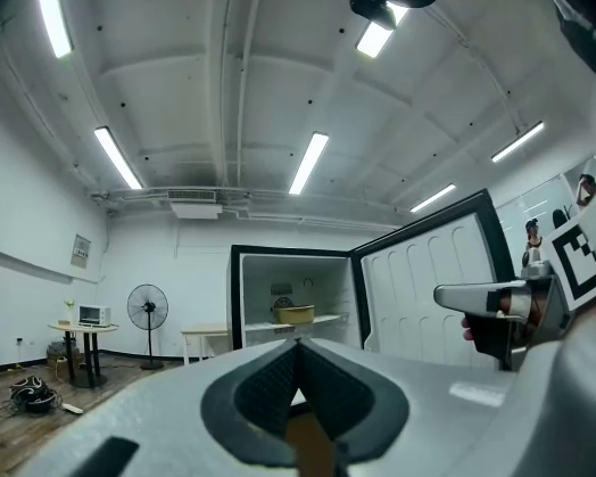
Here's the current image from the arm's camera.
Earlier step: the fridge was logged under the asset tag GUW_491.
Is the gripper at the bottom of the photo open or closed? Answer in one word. Closed
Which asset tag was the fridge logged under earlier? The fridge was logged under the asset tag GUW_491.
What is the direct line distance between point (139, 238) and point (138, 211), in metres? 0.6 m
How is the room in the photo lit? It is lit by long, bright tube lights on the ceiling.
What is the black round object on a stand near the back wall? A standing fan
